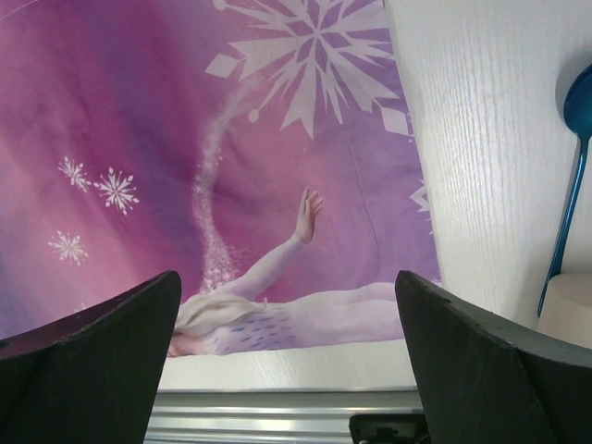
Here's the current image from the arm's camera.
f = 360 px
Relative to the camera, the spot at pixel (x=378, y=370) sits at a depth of three hundred seventy-seven millimetres.
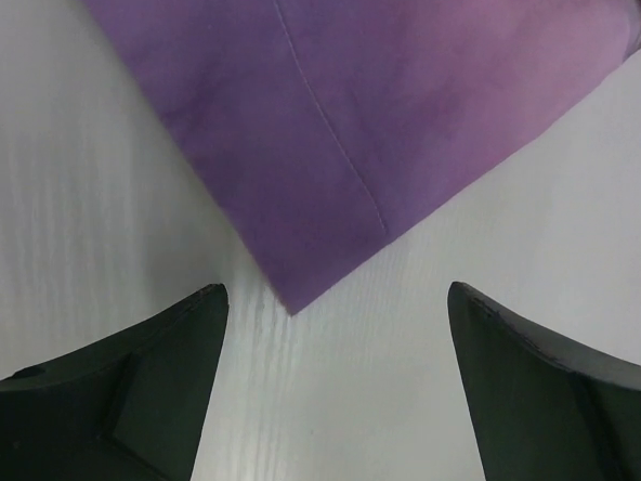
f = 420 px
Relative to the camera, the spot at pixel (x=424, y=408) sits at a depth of two hundred twelve millimetres.
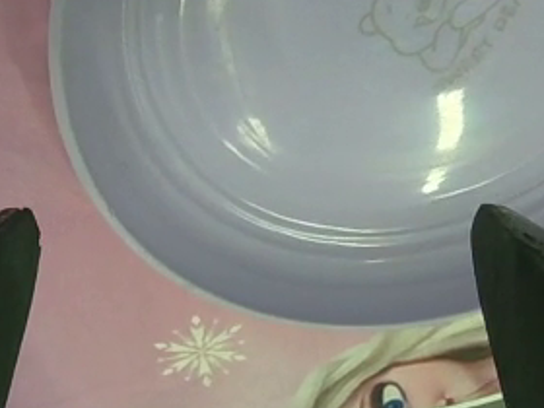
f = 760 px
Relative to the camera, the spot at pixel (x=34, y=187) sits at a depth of two hundred seventeen millimetres.
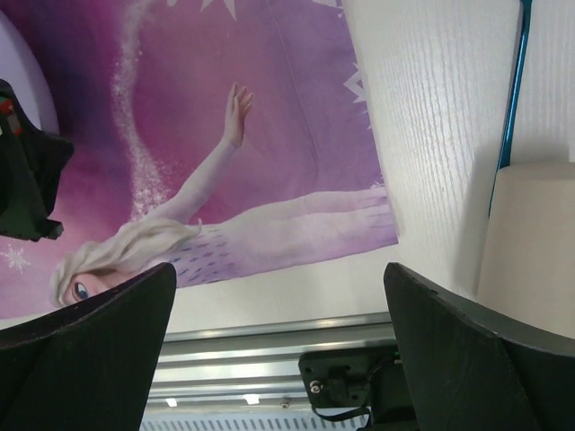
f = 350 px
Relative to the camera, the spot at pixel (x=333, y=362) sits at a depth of three hundred fifty-eight millimetres.
